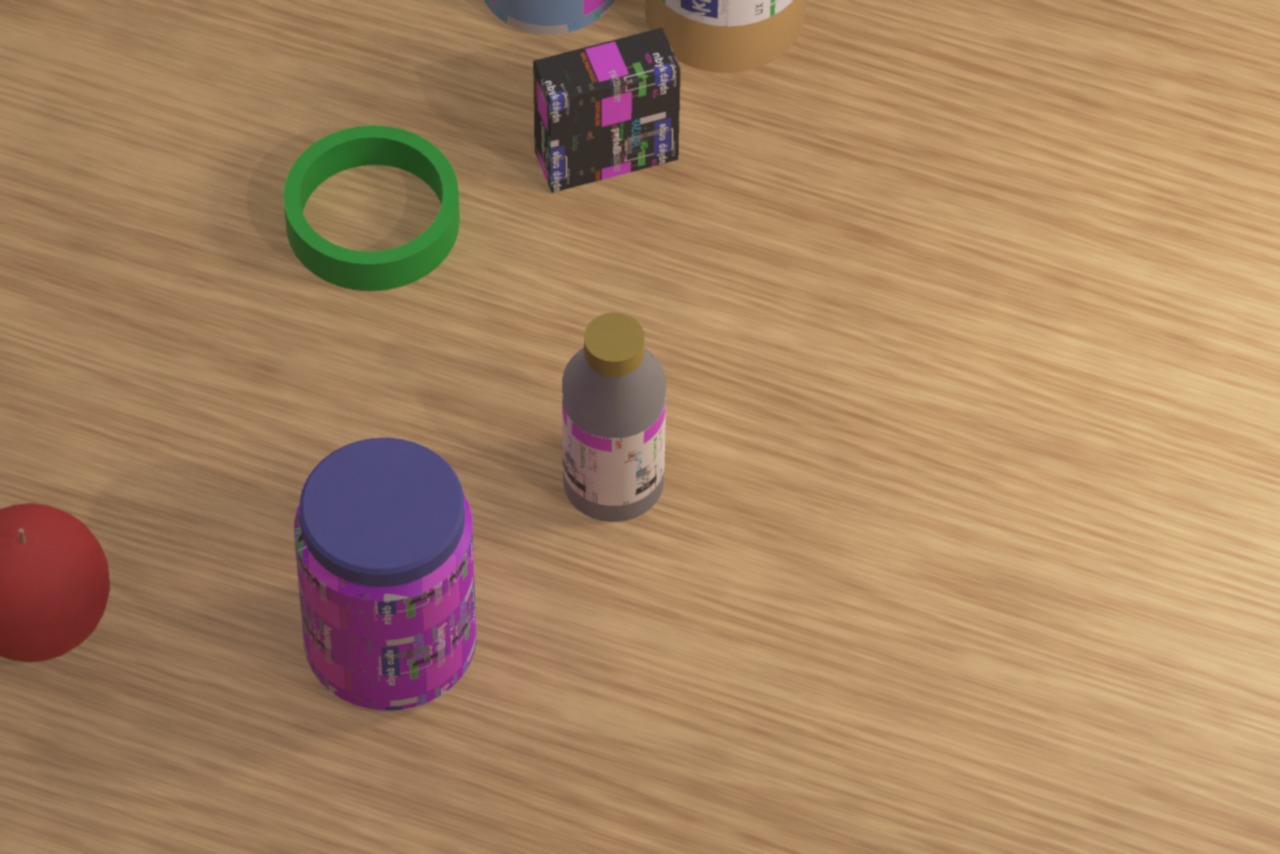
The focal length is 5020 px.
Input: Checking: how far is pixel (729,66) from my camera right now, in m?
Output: 2.73 meters
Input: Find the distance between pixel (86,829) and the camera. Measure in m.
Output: 2.46 meters
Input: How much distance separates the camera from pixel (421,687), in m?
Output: 2.48 meters
